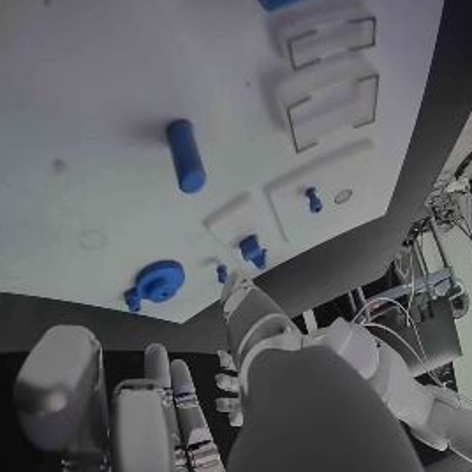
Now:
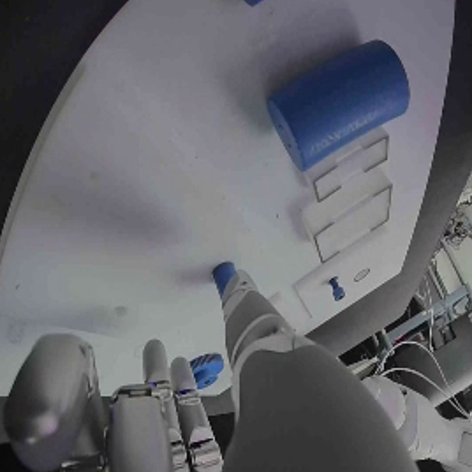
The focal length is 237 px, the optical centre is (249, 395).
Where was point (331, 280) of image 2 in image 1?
[309, 191]
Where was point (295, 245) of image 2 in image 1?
[267, 130]
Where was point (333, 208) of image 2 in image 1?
[311, 85]
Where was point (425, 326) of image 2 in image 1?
[404, 300]
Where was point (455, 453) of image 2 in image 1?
[425, 418]
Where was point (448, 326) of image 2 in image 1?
[427, 304]
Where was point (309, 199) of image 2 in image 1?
[284, 72]
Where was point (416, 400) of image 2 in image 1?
[390, 356]
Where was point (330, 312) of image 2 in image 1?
[307, 242]
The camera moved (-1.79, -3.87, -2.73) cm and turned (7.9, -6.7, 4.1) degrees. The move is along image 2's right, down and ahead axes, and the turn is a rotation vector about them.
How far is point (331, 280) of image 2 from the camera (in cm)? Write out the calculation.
Same point in image 1: (309, 191)
Lens distortion: too large to triangulate
Depth by eye ≈ 23.8 cm
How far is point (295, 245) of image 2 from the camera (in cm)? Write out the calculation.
Same point in image 1: (267, 130)
Lens distortion: too large to triangulate
Depth by eye ≈ 17.9 cm
